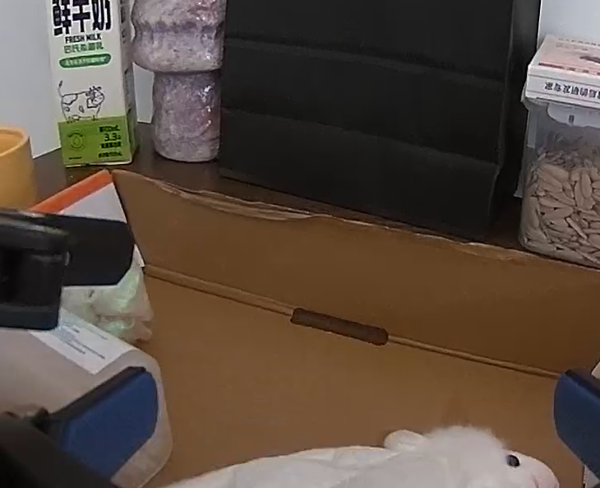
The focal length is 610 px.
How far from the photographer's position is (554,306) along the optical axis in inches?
11.57

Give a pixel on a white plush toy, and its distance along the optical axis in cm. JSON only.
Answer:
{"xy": [382, 487], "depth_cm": 18.5}

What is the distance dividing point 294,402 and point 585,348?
15.5 centimetres

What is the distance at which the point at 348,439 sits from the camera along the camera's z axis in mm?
279

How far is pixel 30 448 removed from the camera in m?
0.08

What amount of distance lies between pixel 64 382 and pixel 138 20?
1.366 ft

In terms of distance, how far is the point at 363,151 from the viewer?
490 millimetres

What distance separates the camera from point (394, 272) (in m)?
0.33

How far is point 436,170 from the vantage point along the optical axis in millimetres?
460

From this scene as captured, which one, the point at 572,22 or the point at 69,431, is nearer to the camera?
the point at 69,431

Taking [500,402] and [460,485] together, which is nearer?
[460,485]

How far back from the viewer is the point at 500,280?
0.989 ft

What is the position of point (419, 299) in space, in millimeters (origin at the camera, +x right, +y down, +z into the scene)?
(65, 30, 327)

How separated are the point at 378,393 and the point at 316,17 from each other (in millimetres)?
309

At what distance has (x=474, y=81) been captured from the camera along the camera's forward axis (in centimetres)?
41.9

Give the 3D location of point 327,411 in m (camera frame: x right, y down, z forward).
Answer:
(0.013, 0.083, 0.295)

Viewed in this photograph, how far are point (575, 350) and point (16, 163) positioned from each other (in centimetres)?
39.3

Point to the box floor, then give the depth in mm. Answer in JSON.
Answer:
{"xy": [357, 376], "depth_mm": 319}

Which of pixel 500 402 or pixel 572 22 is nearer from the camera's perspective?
pixel 500 402
